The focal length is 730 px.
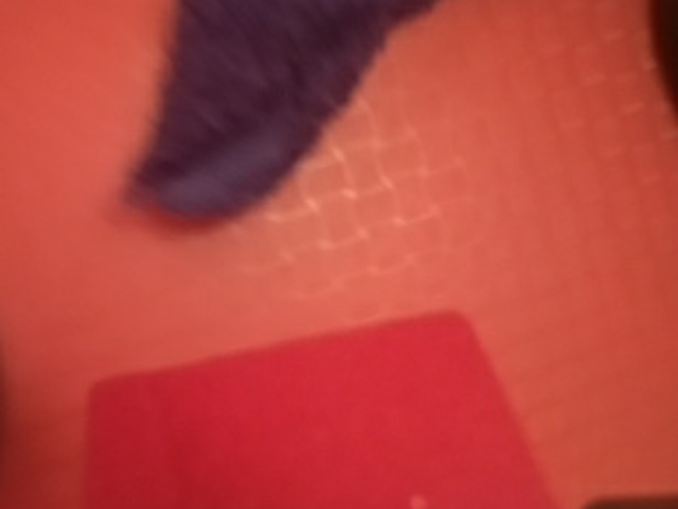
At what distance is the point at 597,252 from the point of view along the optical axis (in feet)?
0.551

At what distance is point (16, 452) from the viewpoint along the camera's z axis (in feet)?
0.457

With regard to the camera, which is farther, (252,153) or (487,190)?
(487,190)

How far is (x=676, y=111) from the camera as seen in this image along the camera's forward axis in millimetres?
172

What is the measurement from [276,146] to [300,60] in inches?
0.61

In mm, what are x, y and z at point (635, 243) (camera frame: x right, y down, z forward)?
(69, -3, 170)

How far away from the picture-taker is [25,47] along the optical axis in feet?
0.464

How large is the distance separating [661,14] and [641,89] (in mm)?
17

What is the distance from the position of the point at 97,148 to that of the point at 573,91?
0.337ft

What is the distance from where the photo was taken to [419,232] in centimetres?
15.8

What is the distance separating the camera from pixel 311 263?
0.153 m

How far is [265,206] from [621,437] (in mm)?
101

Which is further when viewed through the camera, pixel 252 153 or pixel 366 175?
pixel 366 175

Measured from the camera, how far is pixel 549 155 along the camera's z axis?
16.5 centimetres

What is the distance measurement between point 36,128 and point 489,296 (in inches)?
3.92

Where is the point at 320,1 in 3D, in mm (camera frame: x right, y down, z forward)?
(-3, -44, 132)

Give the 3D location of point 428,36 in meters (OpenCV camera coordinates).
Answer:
(0.019, -0.046, 0.158)

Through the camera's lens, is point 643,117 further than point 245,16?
Yes

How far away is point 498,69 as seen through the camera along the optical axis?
162 millimetres

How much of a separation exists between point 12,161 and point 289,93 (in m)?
0.056

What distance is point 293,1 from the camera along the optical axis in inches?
5.19
